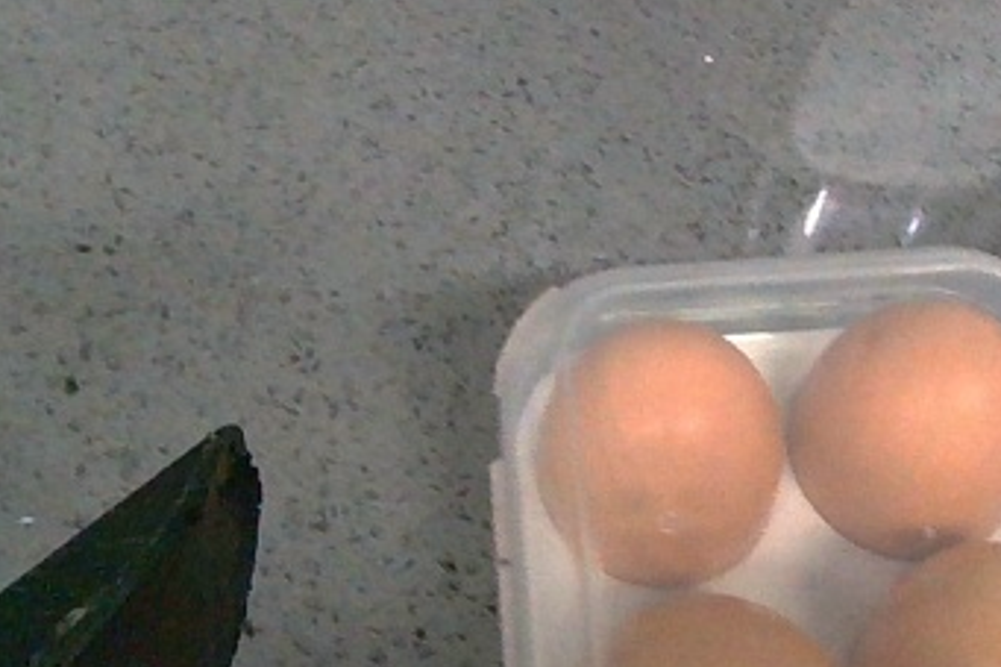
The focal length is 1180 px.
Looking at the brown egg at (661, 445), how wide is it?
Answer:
About 3.9 cm.
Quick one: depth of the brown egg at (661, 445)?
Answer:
Roughly 18.1 cm.
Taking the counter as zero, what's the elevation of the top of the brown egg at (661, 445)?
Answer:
It reaches 6.1 cm.
